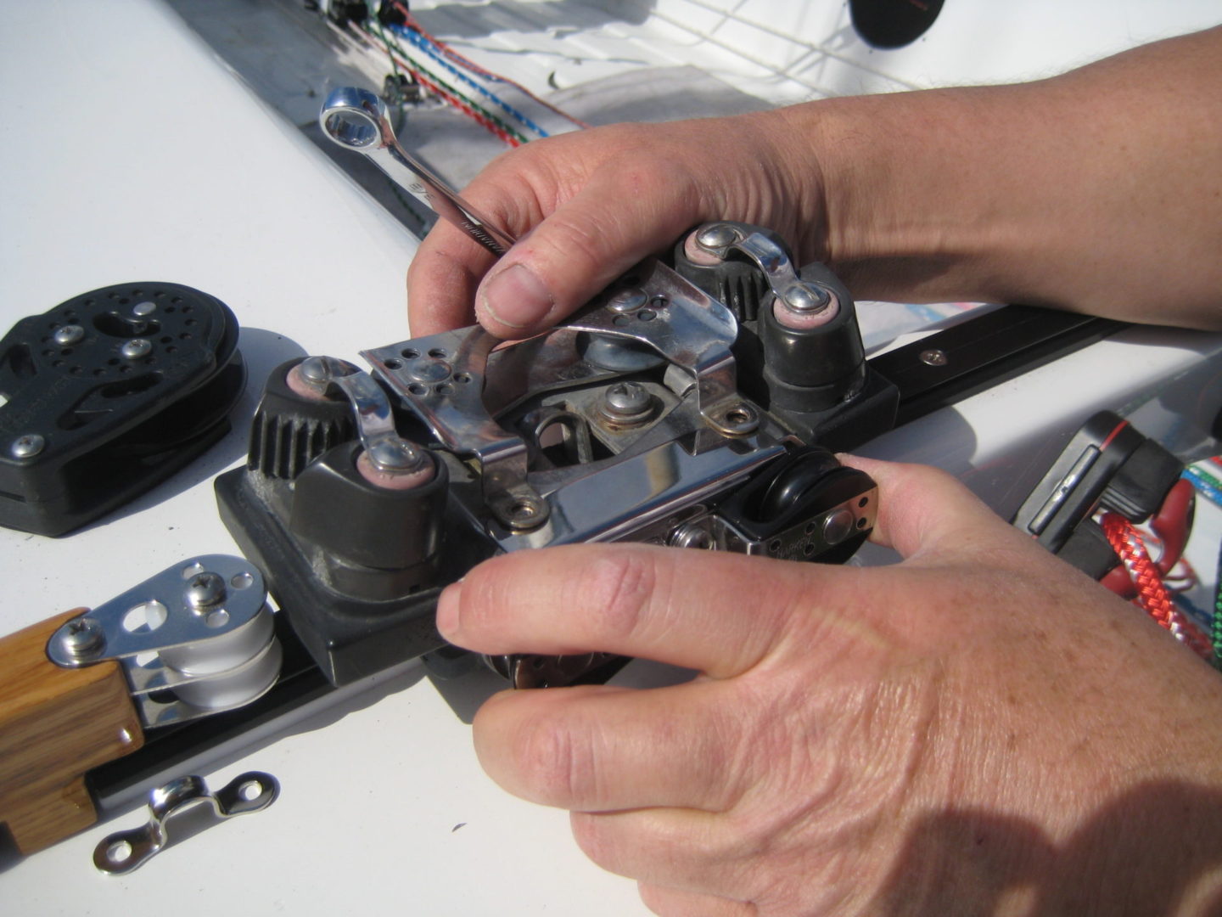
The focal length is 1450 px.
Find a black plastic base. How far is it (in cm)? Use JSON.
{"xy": [327, 610], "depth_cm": 36.8}
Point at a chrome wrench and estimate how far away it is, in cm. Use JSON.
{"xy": [406, 171], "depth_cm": 44.0}
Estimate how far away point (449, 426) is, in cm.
39.4
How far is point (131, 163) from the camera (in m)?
0.591
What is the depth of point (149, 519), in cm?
45.1
